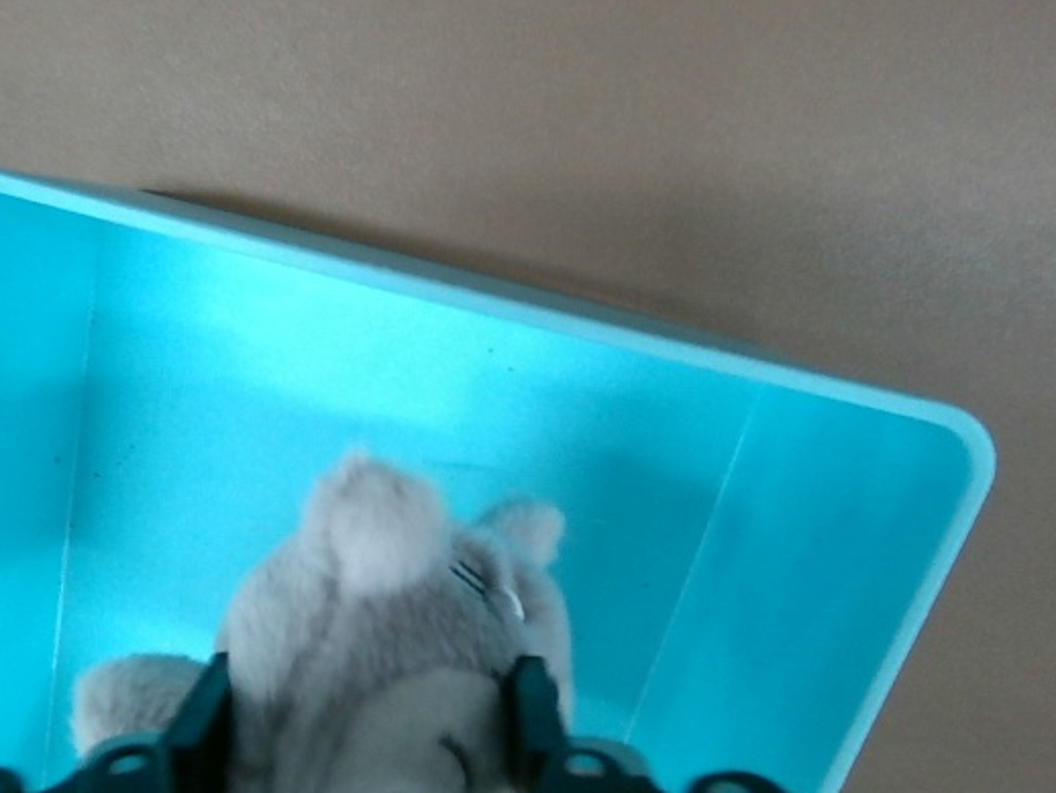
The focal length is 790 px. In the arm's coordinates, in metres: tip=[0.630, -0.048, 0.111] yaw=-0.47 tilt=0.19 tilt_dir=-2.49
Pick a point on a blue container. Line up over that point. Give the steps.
Blue container: at (90, 390)
Where the gripper would land: (376, 723)
Error right in the picture ≈ -0.113 m
Error up in the picture ≈ 0.047 m
Picture right, in the arm's axes = (cos(yaw), sin(yaw)) = (cos(-0.47), sin(-0.47)) = (0.892, -0.453)
Picture up, in the arm's axes = (-sin(yaw), cos(yaw)) = (0.453, 0.892)
Move = error right · picture right + error up · picture up = -0.113 · (0.892, -0.453) + 0.047 · (0.453, 0.892) = (-0.080, 0.093) m
New position = tip + move = (0.630, -0.048) + (-0.080, 0.093) = (0.550, 0.045) m
Distance to move = √((-0.080)² + 0.093²) = 0.123 m
Lined up to begin with (within 0.02 m)? 0.123 ≥ 0.02, so no
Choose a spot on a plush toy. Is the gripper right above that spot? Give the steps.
Plush toy: at (372, 639)
Where the gripper would land: (376, 723)
Error right in the picture ≈ 0.003 m
Error up in the picture ≈ 0.028 m
Picture right, in the arm's axes = (cos(yaw), sin(yaw)) = (cos(-0.47), sin(-0.47)) = (0.892, -0.453)
Picture up, in the arm's axes = (-sin(yaw), cos(yaw)) = (0.453, 0.892)
Move = error right · picture right + error up · picture up = 0.003 · (0.892, -0.453) + 0.028 · (0.453, 0.892) = (0.015, 0.024) m
New position = tip + move = (0.630, -0.048) + (0.015, 0.024) = (0.645, -0.024) m
Distance to move = √(0.015² + 0.024²) = 0.028 m
Lined up (within 0.02 m)? 0.028 ≥ 0.02, so no
